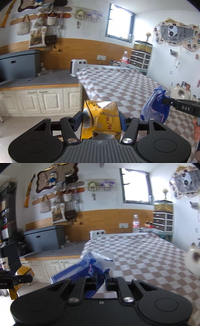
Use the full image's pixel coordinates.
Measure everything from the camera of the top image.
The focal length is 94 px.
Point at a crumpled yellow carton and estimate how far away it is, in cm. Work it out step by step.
Pixel: (101, 120)
Opposite edges: (82, 119), (120, 122)
Apparent size = √((120 - 82)² + (122 - 119)²) = 38 px
Physical size ≈ 5.0 cm
Distance = focal length · physical size / apparent size = 94 · 5.0 / 38 = 12.4 cm
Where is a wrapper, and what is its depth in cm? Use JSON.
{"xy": [156, 107], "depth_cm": 22.3}
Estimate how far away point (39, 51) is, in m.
1.116
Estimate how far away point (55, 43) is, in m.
1.236
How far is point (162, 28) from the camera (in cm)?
102.2
